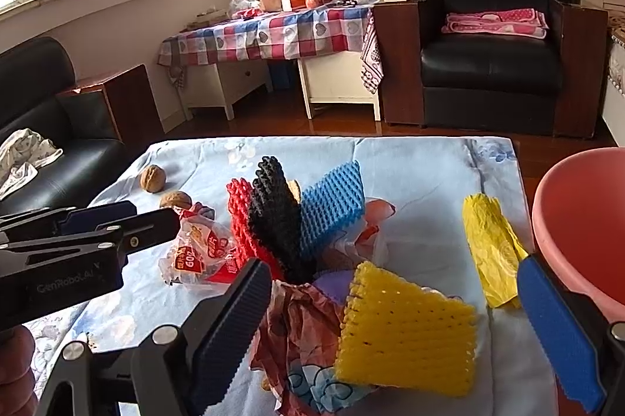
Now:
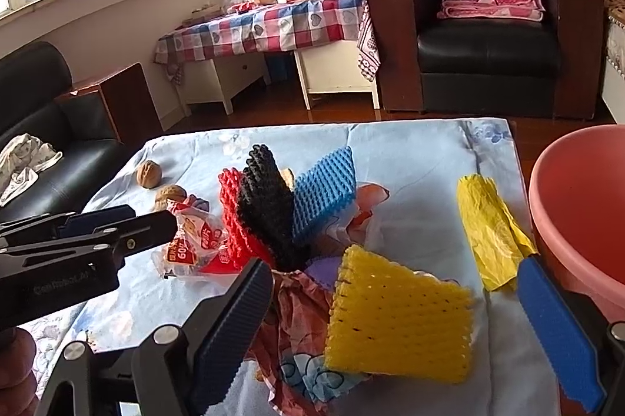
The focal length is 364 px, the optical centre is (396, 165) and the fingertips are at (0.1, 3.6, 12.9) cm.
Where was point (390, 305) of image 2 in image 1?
[399, 320]
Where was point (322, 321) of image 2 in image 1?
[331, 334]
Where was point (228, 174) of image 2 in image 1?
[236, 184]
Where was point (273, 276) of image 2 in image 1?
[282, 287]
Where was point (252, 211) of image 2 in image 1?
[264, 224]
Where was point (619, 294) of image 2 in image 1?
[617, 310]
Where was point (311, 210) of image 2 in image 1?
[319, 224]
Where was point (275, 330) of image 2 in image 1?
[284, 341]
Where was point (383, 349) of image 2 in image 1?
[391, 362]
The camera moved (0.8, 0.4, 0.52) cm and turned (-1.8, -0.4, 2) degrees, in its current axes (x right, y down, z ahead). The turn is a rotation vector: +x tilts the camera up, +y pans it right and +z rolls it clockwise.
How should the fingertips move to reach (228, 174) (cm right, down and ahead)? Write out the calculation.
In image 1: (236, 184)
Lens distortion: too large to triangulate
Estimated depth ≈ 26.2 cm
Right of the camera ≈ -13.2 cm
Down from the camera ≈ 0.7 cm
From the fingertips = (right, down, depth) - fingertips = (-13.2, 0.7, 26.2) - (0.1, 3.6, 12.9) = (-13.3, -2.9, 13.3) cm
If I closed now, would that point be between the fingertips? no
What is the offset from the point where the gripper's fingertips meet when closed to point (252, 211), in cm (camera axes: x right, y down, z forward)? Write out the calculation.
In image 1: (264, 224)
Lens distortion: too large to triangulate
Estimated depth ≈ 20.3 cm
Right of the camera ≈ -8.6 cm
Down from the camera ≈ 2.7 cm
From the fingertips = (right, down, depth) - fingertips = (-8.6, 2.7, 20.3) - (0.1, 3.6, 12.9) = (-8.7, -0.9, 7.4) cm
If I closed now, would that point be between the fingertips? no
